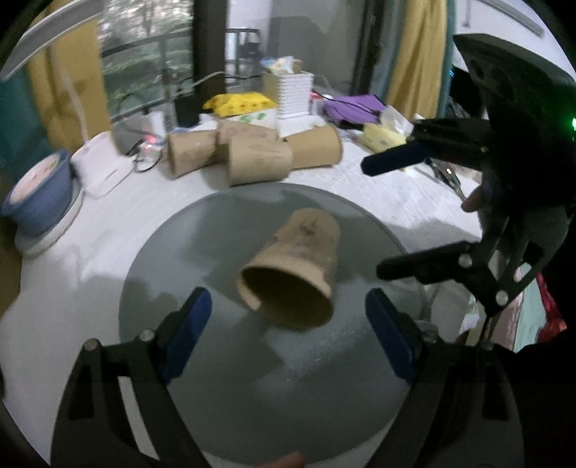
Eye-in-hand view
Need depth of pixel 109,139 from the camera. about 27.8cm
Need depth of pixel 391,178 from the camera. about 34.7cm
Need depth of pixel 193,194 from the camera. about 28.4cm
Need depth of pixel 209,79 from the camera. about 42.9cm
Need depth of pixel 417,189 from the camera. about 33.3cm
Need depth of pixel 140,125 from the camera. about 31.3cm
